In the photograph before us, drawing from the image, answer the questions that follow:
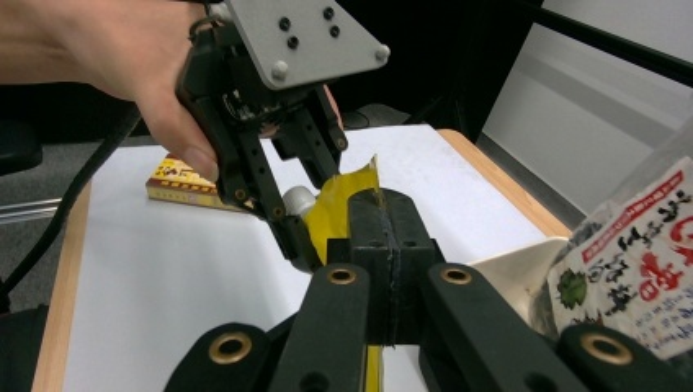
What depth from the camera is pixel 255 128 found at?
181mm

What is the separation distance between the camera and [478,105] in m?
1.483

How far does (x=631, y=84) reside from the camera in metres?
1.135

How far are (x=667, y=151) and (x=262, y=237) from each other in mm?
335

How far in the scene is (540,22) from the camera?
117.6 centimetres

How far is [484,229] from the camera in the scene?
433 millimetres

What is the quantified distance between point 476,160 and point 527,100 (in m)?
1.110

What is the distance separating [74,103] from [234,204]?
162.8cm

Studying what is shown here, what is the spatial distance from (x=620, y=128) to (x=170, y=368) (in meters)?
1.462

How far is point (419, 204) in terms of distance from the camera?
17.85 inches

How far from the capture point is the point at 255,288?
330 mm

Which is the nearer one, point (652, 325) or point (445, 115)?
point (652, 325)

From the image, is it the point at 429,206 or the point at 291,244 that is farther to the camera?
the point at 429,206

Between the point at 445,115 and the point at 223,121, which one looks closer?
the point at 223,121

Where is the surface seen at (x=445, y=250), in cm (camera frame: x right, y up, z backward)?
(11.2, -6.2, -39.8)

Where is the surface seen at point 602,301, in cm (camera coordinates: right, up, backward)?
(15.3, -6.3, -21.1)

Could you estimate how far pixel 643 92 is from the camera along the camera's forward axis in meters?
1.112
